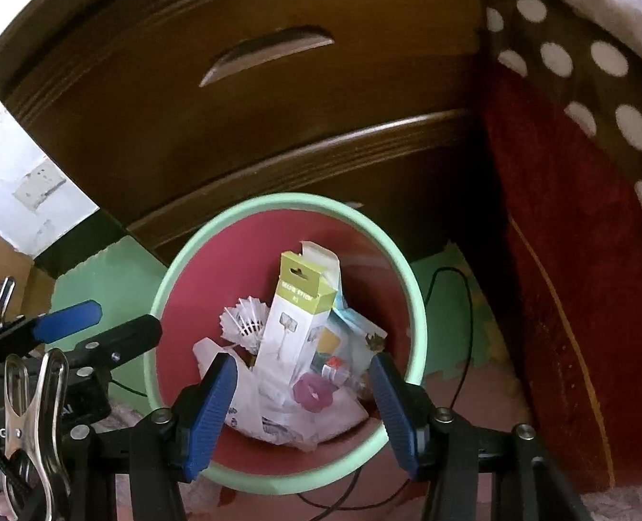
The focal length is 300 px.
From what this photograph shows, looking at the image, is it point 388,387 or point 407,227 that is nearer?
point 388,387

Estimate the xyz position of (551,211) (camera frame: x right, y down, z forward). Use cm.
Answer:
(21.0, -4.9, 20.4)

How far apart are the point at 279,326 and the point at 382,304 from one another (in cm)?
10.7

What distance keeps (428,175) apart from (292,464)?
1.061 ft

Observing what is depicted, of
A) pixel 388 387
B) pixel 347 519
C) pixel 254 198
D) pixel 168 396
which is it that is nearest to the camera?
pixel 388 387

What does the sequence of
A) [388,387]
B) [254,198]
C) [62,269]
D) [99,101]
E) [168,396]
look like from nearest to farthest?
[388,387], [99,101], [168,396], [254,198], [62,269]

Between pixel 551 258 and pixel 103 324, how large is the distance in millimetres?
835

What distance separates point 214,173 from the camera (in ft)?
0.787

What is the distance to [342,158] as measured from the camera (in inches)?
10.54

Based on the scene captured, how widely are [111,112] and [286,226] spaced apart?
0.192m

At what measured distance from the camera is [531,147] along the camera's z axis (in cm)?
19.9

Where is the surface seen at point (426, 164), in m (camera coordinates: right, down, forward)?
(0.118, -0.108, 0.302)

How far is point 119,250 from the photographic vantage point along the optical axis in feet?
2.166

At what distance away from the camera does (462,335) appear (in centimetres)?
41.9

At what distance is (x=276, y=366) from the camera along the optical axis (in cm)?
29.9

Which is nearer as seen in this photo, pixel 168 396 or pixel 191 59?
pixel 191 59

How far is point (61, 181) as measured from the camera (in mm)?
473

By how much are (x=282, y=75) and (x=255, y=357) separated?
29.8 cm

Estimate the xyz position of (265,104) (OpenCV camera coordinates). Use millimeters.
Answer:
(-41, -121, 201)

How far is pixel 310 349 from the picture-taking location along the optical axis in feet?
0.981

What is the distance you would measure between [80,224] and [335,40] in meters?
0.782

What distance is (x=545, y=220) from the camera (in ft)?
0.707

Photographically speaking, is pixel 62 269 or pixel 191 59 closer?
pixel 191 59
